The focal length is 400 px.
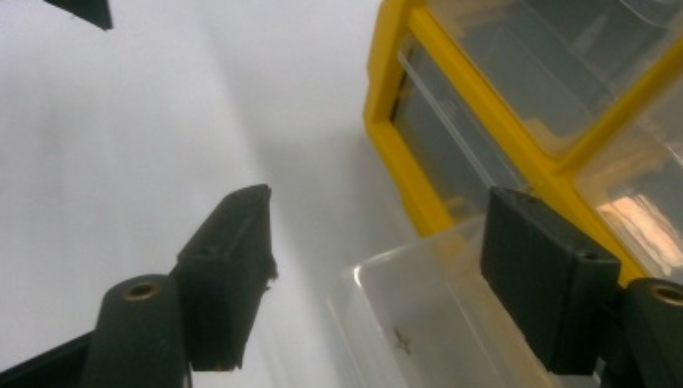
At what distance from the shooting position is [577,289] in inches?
2.78

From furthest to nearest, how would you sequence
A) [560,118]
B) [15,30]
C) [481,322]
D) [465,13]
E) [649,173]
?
[15,30], [481,322], [465,13], [560,118], [649,173]

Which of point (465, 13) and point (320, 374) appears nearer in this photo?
point (465, 13)

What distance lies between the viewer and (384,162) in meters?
0.29

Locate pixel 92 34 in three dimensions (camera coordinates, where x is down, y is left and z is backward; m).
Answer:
(-0.141, 0.219, -0.345)

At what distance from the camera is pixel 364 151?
315mm

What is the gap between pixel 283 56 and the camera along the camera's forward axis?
359 millimetres

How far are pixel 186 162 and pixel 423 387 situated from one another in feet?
0.71

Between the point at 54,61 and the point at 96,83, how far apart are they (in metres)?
0.04

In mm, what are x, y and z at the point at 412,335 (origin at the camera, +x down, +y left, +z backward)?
(87, -43, -247)

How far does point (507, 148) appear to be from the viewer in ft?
0.61

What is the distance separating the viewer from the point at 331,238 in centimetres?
27.4

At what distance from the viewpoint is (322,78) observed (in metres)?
0.35

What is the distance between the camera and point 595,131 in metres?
0.15

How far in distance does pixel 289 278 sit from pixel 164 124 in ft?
0.52

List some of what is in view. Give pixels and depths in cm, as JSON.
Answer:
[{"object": "drawer", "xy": [428, 331], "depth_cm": 24.9}]

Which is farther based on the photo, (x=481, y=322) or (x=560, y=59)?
(x=481, y=322)

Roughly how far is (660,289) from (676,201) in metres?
0.09
